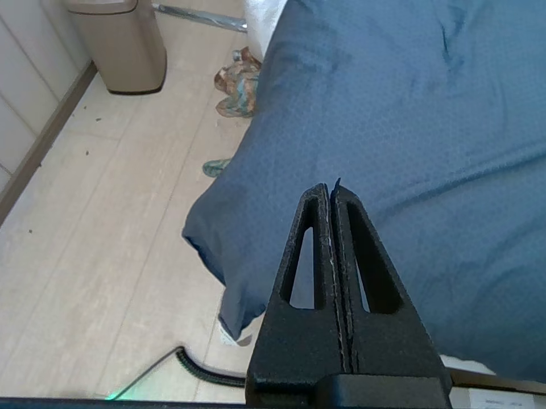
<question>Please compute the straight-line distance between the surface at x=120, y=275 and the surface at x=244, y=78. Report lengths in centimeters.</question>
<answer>Roughly 69.6 centimeters in a straight line.</answer>
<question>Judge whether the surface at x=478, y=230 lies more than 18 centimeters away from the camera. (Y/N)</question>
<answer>Y</answer>
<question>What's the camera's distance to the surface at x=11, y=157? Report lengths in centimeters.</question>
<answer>It's about 106.2 centimeters away.</answer>
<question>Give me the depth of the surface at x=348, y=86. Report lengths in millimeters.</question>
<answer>Around 382 millimeters.</answer>
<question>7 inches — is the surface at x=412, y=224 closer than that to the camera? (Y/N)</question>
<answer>N</answer>
